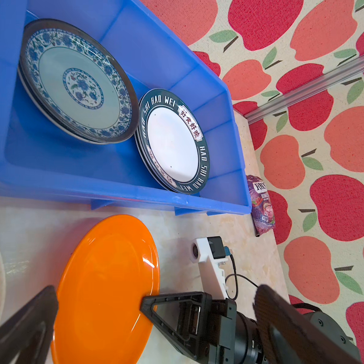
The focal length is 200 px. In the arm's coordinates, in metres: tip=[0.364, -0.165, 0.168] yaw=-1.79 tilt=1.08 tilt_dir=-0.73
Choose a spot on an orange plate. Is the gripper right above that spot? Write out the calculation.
Orange plate: pixel (107, 284)
Spot straight below the gripper: (47, 284)
Error right in the picture ≈ 0.062 m
Error up in the picture ≈ -0.002 m
Picture right, in the arm's axes = (cos(yaw), sin(yaw)) = (cos(-1.79), sin(-1.79)) = (-0.217, -0.976)
Picture up, in the arm's axes = (-sin(yaw), cos(yaw)) = (0.976, -0.217)
Move = error right × picture right + error up × picture up = 0.062 × (-0.217, -0.976) + (-0.002) × (0.976, -0.217) = (-0.015, -0.060) m
Goal = tip + move = (0.364, -0.165) + (-0.015, -0.060) = (0.349, -0.225) m
Length of the move = √((-0.015)² + (-0.060)²) = 0.062 m
Lined up (within 0.02 m)? 0.062 ≥ 0.02, so no
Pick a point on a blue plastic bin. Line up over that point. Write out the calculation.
Blue plastic bin: pixel (90, 192)
Spot straight below the gripper: (47, 284)
Error right in the picture ≈ -0.011 m, after correcting for the viewing angle (in raw pixels, the point is right of the landing spot)
Error up in the picture ≈ 0.060 m
Picture right, in the arm's axes = (cos(yaw), sin(yaw)) = (cos(-1.79), sin(-1.79)) = (-0.217, -0.976)
Picture up, in the arm's axes = (-sin(yaw), cos(yaw)) = (0.976, -0.217)
Move = error right × picture right + error up × picture up = -0.011 × (-0.217, -0.976) + 0.060 × (0.976, -0.217) = (0.061, -0.002) m
Goal = tip + move = (0.364, -0.165) + (0.061, -0.002) = (0.425, -0.167) m
Length of the move = √(0.061² + (-0.002)²) = 0.061 m
Already lined up (within 0.02 m)? 0.061 ≥ 0.02, so no
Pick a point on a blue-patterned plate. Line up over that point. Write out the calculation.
Blue-patterned plate: pixel (75, 81)
Spot straight below the gripper: (47, 284)
Error right in the picture ≈ -0.019 m, after correcting for the viewing angle (in raw pixels, the point is right of the landing spot)
Error up in the picture ≈ 0.210 m
Picture right, in the arm's axes = (cos(yaw), sin(yaw)) = (cos(-1.79), sin(-1.79)) = (-0.217, -0.976)
Picture up, in the arm's axes = (-sin(yaw), cos(yaw)) = (0.976, -0.217)
Move = error right × picture right + error up × picture up = -0.019 × (-0.217, -0.976) + 0.210 × (0.976, -0.217) = (0.209, -0.027) m
Goal = tip + move = (0.364, -0.165) + (0.209, -0.027) = (0.573, -0.192) m
Length of the move = √(0.209² + (-0.027)²) = 0.211 m
Already lined up (within 0.02 m)? 0.211 ≥ 0.02, so no
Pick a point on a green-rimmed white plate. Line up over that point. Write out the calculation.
Green-rimmed white plate: pixel (173, 145)
Spot straight below the gripper: (47, 284)
Error right in the picture ≈ 0.168 m
Error up in the picture ≈ 0.208 m
Picture right, in the arm's axes = (cos(yaw), sin(yaw)) = (cos(-1.79), sin(-1.79)) = (-0.217, -0.976)
Picture up, in the arm's axes = (-sin(yaw), cos(yaw)) = (0.976, -0.217)
Move = error right × picture right + error up × picture up = 0.168 × (-0.217, -0.976) + 0.208 × (0.976, -0.217) = (0.167, -0.209) m
Goal = tip + move = (0.364, -0.165) + (0.167, -0.209) = (0.531, -0.374) m
Length of the move = √(0.167² + (-0.209)²) = 0.268 m
Already lined up (within 0.02 m)? 0.268 ≥ 0.02, so no
